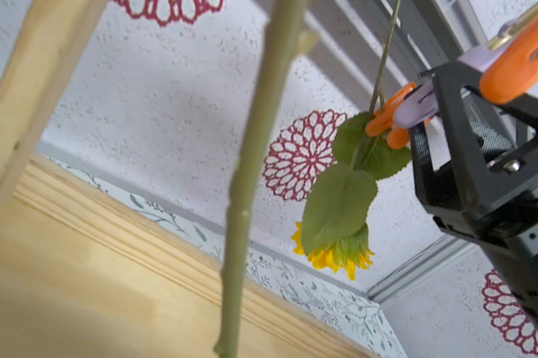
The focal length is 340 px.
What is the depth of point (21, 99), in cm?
14.2
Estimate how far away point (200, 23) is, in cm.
38.6
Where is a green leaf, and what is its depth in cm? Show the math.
Position in the image: (341, 197)
Edges: (322, 244), (352, 170)
Apparent size = sqrt((352 - 322)^2 + (244 - 170)^2) = 80 px
Real size: about 7.0 cm
Distance = focal length * real size / apparent size = 340 * 7.0 / 80 = 29.8 cm
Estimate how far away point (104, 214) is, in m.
0.333
